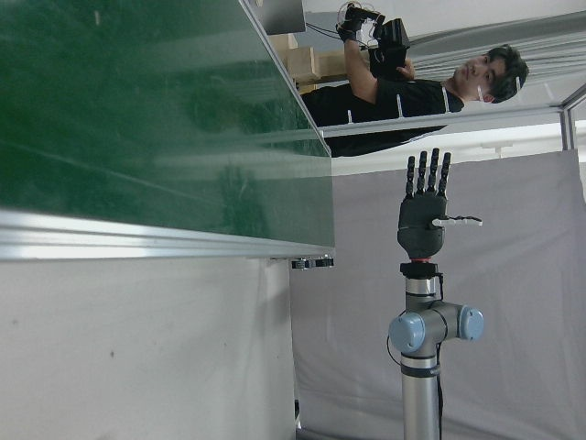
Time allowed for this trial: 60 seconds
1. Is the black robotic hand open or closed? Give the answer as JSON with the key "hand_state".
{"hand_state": "open"}
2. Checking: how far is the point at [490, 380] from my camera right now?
about 51.4 inches
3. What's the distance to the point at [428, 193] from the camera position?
about 38.3 inches
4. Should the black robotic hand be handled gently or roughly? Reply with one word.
Gently
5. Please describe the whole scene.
The view is turned on its side and shows a shiny green surface with a metal edge, next to a grey robot arm fitted with a black hand. A person with dark hair and a black top is in the background, wearing something dark with wires on one hand. Grey cloth hangs behind the arm, and there are some cardboard boxes near the person.
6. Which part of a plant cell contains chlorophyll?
The chloroplasts
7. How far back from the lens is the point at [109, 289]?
about 20.5 inches
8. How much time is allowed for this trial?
The trial is allowed 60 seconds.
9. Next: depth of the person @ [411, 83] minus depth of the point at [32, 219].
about 55.8 inches
